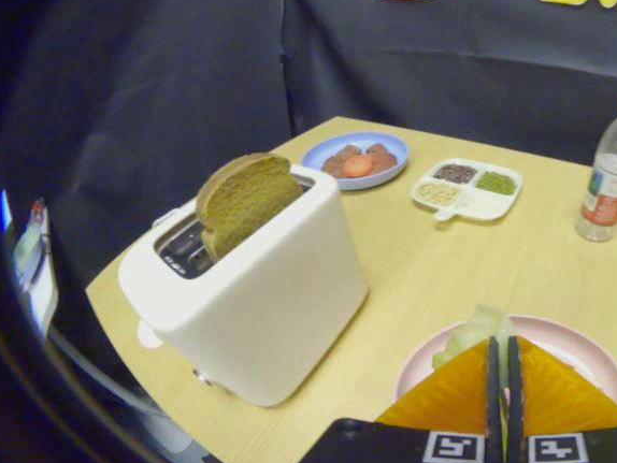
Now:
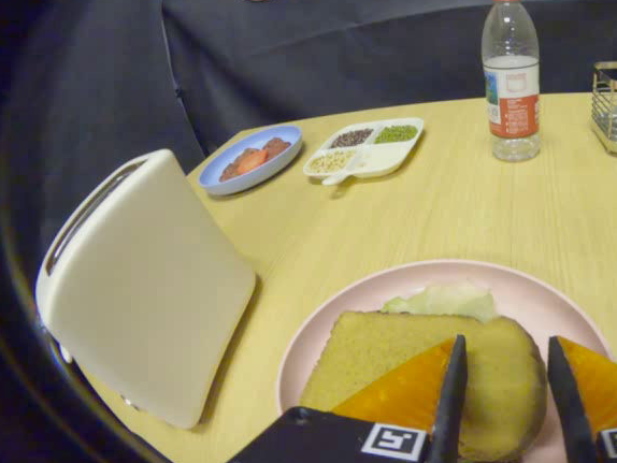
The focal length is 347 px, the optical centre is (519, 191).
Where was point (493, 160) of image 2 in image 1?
[575, 234]
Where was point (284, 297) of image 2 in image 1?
[390, 309]
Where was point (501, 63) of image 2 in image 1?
[611, 165]
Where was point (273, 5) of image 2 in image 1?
[398, 7]
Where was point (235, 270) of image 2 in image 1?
[355, 279]
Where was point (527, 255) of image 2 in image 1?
[587, 322]
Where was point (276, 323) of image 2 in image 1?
[377, 331]
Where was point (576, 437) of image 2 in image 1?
on the gripper
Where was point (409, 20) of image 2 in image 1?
[527, 68]
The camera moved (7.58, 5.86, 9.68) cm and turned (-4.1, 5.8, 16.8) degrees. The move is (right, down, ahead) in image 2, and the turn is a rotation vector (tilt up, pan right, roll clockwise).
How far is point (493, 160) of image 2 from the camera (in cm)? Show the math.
Match in image 1: (575, 234)
Lens distortion: too large to triangulate
Depth by eye: about 42.4 cm
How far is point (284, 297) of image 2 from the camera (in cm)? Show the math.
Match in image 1: (390, 309)
Lens distortion: too large to triangulate
Depth by eye: about 24.4 cm
